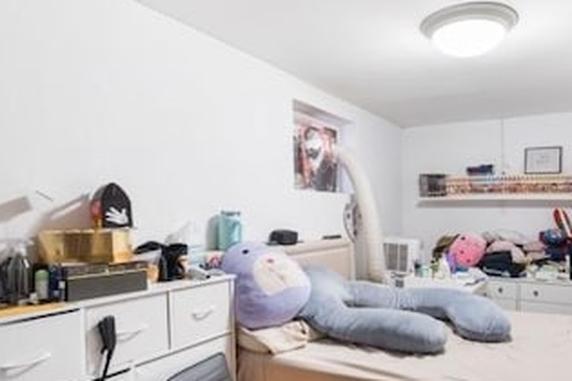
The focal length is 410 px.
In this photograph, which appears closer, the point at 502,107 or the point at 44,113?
the point at 44,113

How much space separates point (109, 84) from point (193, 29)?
2.00 ft

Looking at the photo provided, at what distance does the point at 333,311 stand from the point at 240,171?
1.03 metres

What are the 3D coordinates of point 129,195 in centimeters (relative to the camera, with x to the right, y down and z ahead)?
(-69, 4, 203)

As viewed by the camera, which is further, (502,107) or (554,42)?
(502,107)

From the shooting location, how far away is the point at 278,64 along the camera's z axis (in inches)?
112

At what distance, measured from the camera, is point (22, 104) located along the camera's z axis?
1.72m

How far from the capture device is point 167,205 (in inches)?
85.6

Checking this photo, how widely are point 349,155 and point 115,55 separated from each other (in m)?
1.98

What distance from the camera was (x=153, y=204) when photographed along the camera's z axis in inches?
83.2

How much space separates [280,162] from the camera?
9.48 feet

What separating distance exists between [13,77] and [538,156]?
4.22m

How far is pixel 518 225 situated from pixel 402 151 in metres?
1.53

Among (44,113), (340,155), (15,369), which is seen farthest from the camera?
(340,155)

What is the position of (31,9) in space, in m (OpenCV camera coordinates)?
(-0.93, -0.67, 1.77)

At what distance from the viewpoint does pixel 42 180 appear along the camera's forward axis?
1.75m

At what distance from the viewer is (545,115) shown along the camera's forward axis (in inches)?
155

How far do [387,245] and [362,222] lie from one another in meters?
0.62

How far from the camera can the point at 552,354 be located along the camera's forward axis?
67.9 inches

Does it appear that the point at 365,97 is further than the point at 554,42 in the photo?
Yes

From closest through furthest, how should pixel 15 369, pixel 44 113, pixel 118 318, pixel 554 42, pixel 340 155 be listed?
pixel 15 369 < pixel 118 318 < pixel 44 113 < pixel 554 42 < pixel 340 155

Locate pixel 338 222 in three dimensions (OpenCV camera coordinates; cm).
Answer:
(48, 29, 347)

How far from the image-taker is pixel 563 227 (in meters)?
3.64
